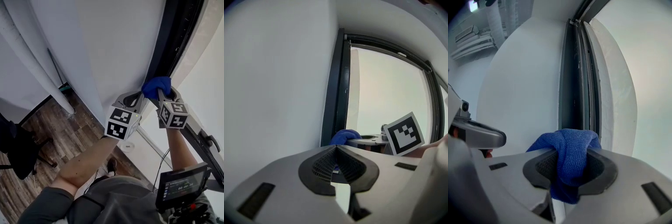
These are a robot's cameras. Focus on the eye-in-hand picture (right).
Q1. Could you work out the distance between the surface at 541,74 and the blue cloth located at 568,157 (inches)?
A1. Close to 8.2 in.

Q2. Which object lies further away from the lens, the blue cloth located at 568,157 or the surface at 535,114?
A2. The surface at 535,114 is further.

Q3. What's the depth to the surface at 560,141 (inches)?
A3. The depth is 3.4 in.

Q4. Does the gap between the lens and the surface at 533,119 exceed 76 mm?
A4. Yes

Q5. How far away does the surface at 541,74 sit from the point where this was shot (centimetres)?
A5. Maybe 17.9 cm.

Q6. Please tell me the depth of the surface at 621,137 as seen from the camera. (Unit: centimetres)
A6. I'd say 10.0 cm.

